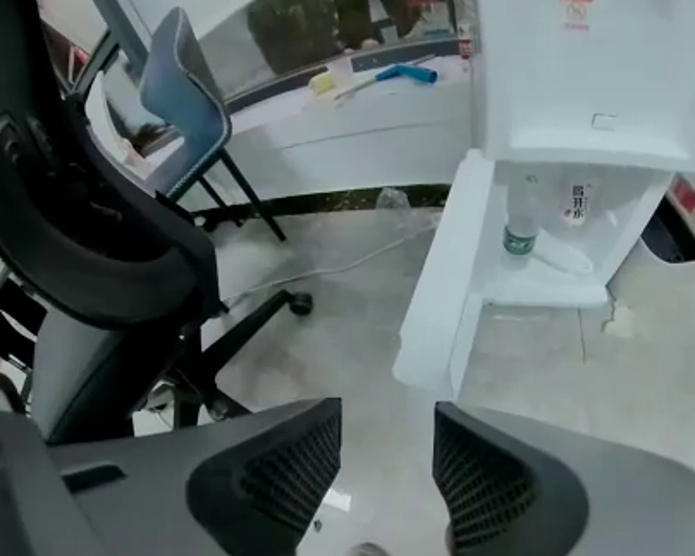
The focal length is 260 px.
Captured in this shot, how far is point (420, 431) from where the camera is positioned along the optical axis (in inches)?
18.78

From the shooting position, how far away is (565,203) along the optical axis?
0.40 metres

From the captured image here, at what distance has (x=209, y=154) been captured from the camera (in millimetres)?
657

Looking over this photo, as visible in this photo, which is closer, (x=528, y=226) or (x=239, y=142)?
(x=528, y=226)

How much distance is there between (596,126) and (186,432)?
0.42m

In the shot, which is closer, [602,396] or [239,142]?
[602,396]

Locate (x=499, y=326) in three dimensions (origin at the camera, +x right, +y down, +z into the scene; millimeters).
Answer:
(344, 112, 519)

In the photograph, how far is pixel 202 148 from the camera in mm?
678

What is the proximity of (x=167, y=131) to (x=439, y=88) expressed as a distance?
61.63 inches

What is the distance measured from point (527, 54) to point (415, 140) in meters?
0.48

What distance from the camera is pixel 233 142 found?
2.705 ft

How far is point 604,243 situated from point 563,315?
0.19 meters

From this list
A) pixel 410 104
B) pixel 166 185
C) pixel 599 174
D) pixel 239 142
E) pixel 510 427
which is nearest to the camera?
pixel 510 427

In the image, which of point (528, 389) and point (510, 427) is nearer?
point (510, 427)

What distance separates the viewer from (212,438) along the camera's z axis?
61 millimetres

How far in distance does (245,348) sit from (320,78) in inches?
32.22

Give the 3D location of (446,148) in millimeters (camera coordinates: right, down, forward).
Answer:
(255, -348, 614)

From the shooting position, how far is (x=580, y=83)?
6.65 inches

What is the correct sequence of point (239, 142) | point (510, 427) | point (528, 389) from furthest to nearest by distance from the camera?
1. point (239, 142)
2. point (528, 389)
3. point (510, 427)

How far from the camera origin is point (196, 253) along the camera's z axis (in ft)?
1.25

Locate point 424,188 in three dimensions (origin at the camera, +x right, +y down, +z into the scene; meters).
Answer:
(0.231, -0.280, 0.752)

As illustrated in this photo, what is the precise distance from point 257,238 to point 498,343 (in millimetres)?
962

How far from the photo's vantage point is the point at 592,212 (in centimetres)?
37.0
